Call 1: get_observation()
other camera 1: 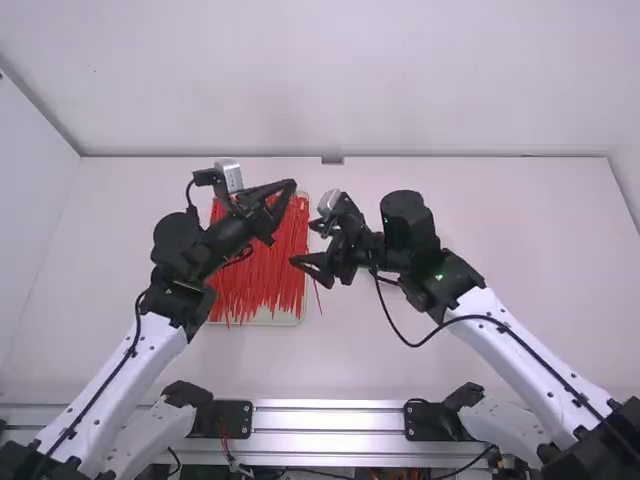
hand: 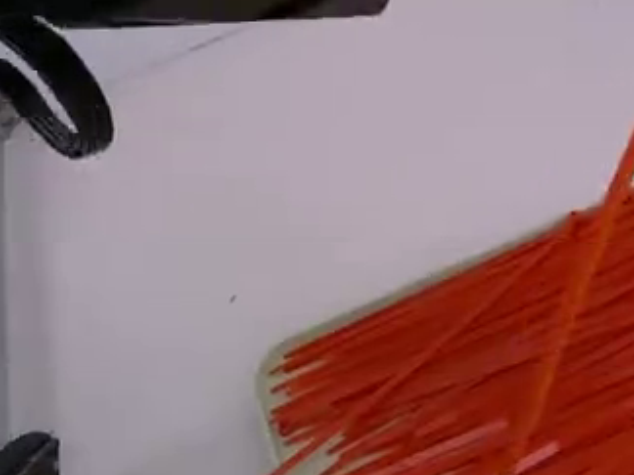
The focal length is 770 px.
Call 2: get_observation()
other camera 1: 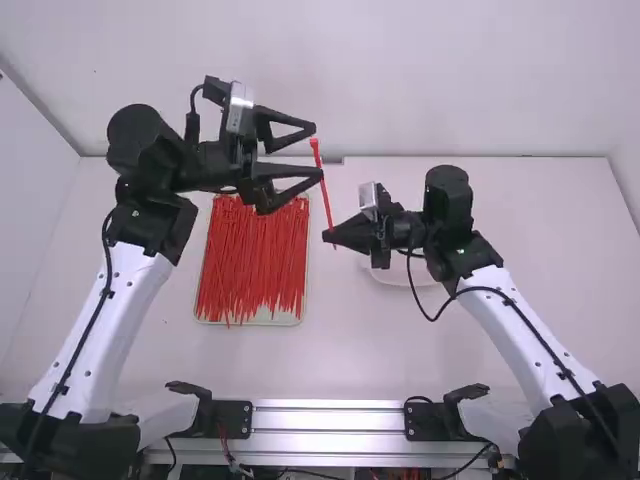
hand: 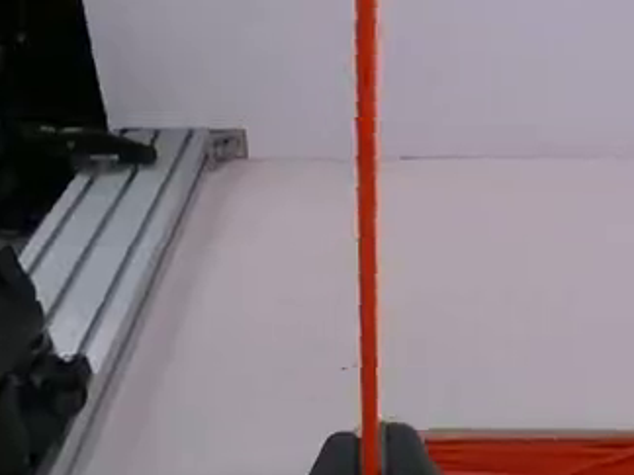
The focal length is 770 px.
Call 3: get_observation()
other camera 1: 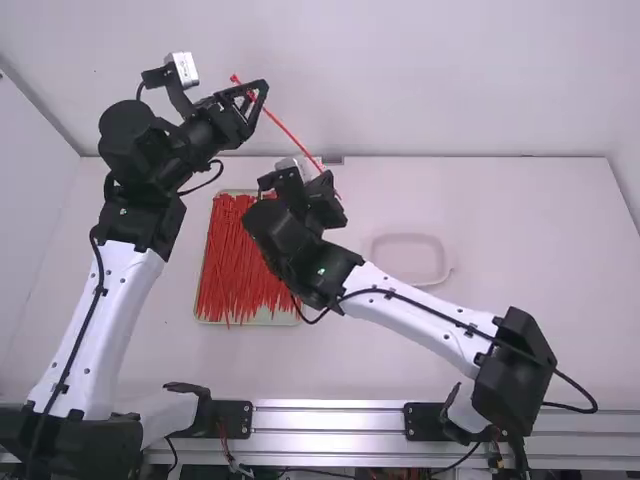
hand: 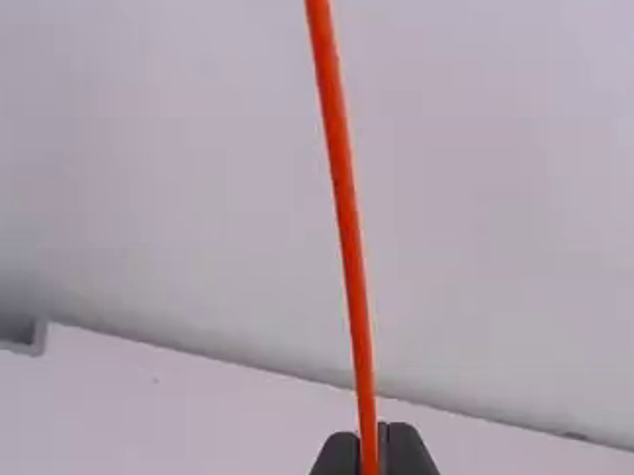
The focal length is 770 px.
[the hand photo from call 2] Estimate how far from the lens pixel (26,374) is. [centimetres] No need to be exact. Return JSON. {"estimate_cm": 51}
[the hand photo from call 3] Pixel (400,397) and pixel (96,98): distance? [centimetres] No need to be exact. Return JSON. {"estimate_cm": 39}
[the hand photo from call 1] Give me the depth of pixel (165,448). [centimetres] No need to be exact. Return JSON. {"estimate_cm": 48}
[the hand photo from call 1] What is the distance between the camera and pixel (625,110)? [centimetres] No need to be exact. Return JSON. {"estimate_cm": 58}
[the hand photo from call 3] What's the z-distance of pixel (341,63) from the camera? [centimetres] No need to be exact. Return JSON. {"estimate_cm": 48}
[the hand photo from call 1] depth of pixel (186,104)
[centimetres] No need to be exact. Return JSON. {"estimate_cm": 73}
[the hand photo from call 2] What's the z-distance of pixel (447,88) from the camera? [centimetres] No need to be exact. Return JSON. {"estimate_cm": 83}
